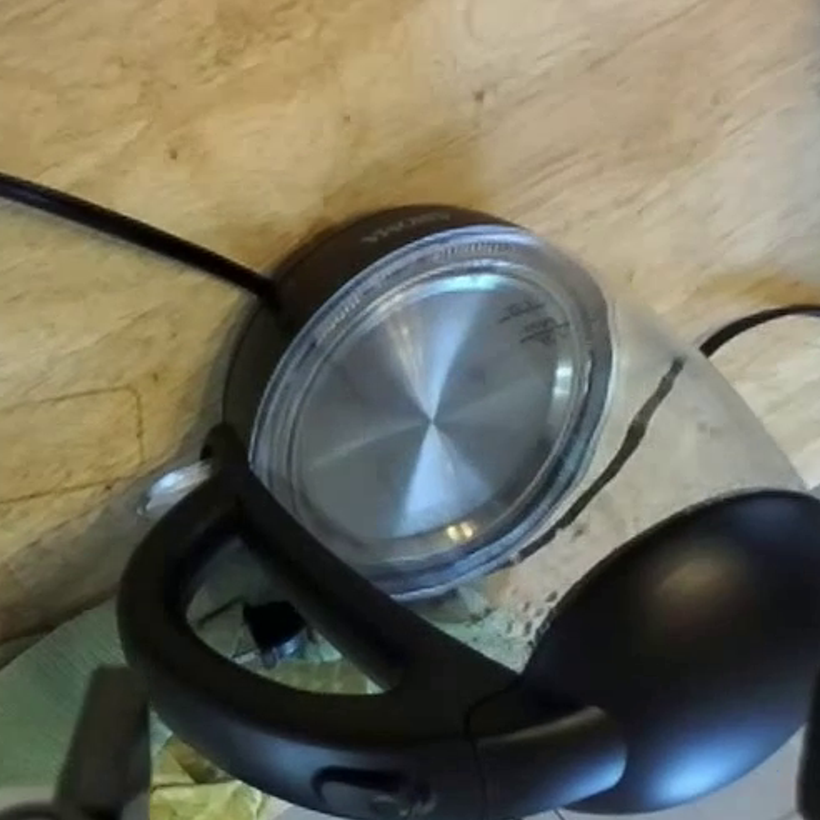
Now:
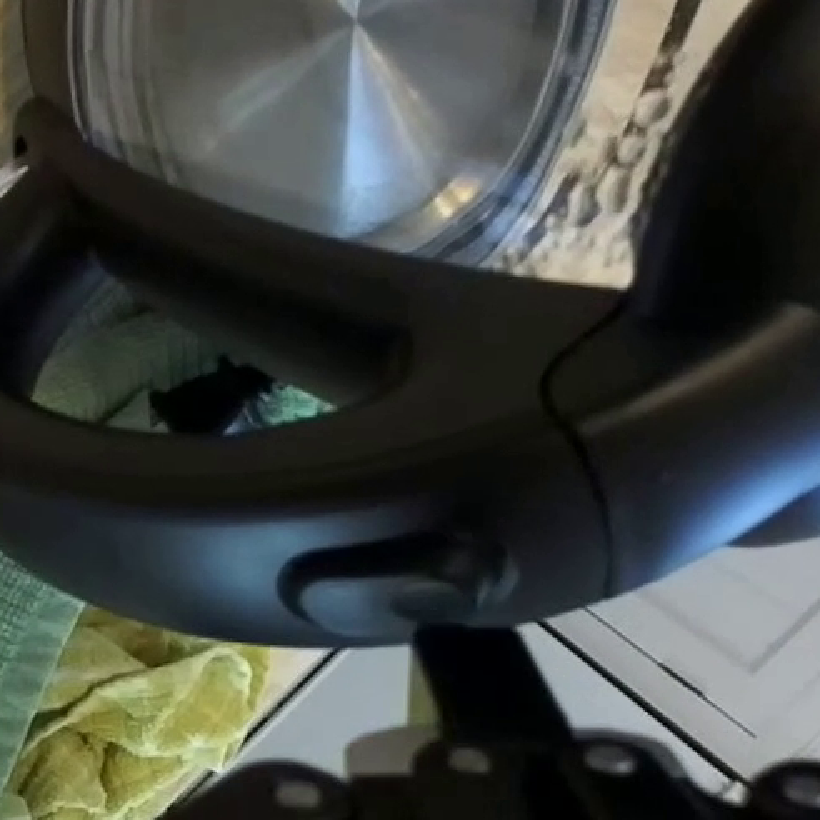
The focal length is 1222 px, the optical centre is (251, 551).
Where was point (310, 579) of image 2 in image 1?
[328, 779]
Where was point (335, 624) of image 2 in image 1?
[336, 805]
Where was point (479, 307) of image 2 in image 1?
[444, 665]
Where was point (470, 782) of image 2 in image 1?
on the gripper
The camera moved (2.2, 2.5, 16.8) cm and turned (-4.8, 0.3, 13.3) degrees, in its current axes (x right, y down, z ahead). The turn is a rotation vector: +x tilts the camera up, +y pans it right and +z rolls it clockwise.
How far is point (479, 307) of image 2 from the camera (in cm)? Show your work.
In image 1: (444, 665)
Lens distortion: small
With the camera's turn undone = (444, 665) rotated by (4.8, -0.3, -13.3) degrees = (446, 517)
Disparity in y = 517 − 307 = 210 px
Pixels from centre = 517 − 551 = -34 px
Depth = (focal length × move down − pixels from centre × move ahead) ÷ disparity = (1222 × 2.5 − (-34) × 16.8) ÷ 210 = (3055 − (-571.2)) ÷ 210 = 3626.2 ÷ 210 = 17.3 cm
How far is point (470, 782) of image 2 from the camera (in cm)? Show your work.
In image 1: it moves with the camera, so can't triangulate
Estimated depth ≈ 12.2 cm
